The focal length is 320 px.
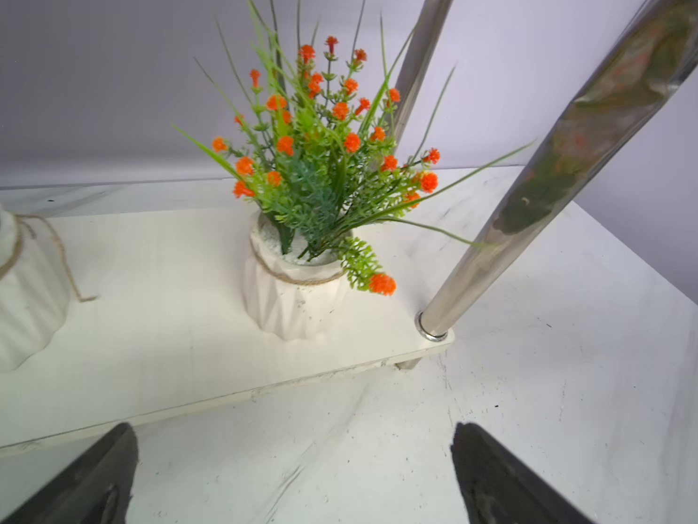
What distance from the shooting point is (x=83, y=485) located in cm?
6.2

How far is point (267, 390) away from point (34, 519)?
7.49 inches

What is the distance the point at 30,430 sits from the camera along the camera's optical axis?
17.1cm

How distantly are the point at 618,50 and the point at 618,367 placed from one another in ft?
1.315

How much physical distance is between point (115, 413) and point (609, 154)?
12.67 inches

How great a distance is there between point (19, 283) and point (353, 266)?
0.682 feet

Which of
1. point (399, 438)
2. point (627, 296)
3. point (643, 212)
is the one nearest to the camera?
point (399, 438)

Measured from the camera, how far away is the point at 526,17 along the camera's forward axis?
1.713 feet

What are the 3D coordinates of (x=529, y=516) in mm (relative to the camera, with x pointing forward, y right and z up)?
(75, 38, -51)

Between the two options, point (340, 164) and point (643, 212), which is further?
point (643, 212)

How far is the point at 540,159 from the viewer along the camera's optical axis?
202mm

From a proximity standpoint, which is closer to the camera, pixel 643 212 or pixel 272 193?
pixel 272 193

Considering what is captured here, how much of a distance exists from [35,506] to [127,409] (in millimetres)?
173

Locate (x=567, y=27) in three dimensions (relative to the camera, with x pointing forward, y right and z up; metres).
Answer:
(0.568, 0.344, 0.354)

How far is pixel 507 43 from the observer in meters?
0.540

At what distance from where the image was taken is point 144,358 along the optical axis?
21.9cm

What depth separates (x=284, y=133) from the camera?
15.6 centimetres

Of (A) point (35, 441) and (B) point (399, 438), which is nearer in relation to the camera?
(A) point (35, 441)

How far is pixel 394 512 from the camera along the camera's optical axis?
0.265 meters

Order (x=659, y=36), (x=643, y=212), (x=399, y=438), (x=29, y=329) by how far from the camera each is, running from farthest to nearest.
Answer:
(x=643, y=212), (x=399, y=438), (x=29, y=329), (x=659, y=36)

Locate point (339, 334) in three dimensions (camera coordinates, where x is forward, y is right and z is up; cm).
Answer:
(28.1, -1.0, -6.0)

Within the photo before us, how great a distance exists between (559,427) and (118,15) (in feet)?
2.043

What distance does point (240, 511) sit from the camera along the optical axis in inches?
9.13
